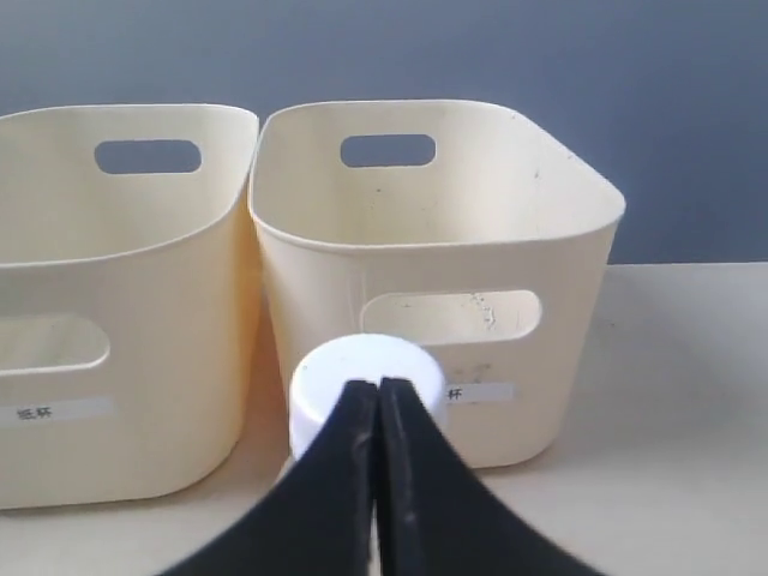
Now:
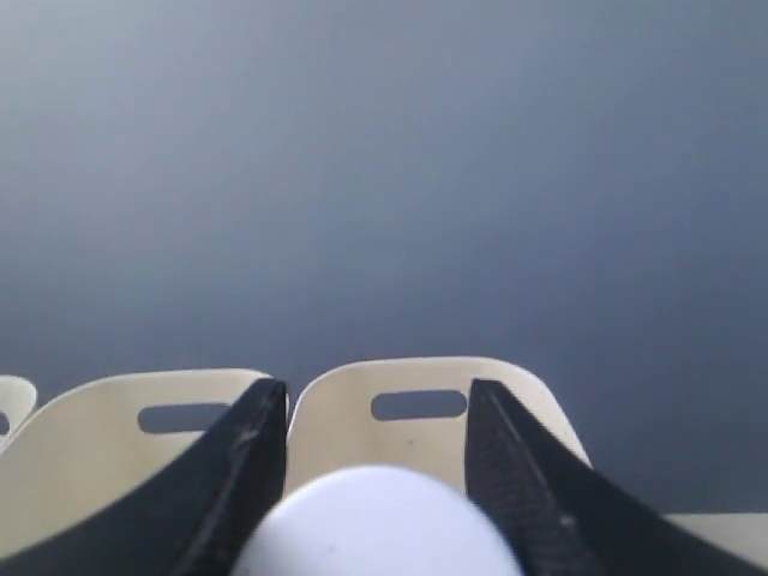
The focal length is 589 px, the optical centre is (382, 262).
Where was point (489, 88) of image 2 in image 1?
out of view
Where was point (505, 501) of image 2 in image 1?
on the gripper
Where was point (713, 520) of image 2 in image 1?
[659, 267]
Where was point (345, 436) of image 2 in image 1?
[314, 176]
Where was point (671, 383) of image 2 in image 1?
hidden
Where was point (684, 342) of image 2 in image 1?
[634, 157]
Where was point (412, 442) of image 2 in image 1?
[380, 190]
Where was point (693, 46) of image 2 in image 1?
out of view
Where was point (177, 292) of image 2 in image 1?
[122, 101]
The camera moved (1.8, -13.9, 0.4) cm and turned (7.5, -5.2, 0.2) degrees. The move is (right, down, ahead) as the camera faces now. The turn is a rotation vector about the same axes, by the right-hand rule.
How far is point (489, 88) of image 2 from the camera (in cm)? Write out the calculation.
Match in image 1: out of view, so can't triangulate
Depth ≈ 66.2 cm
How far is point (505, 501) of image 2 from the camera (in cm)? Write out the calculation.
Match in image 1: it moves with the camera, so can't triangulate
Depth ≈ 9.2 cm
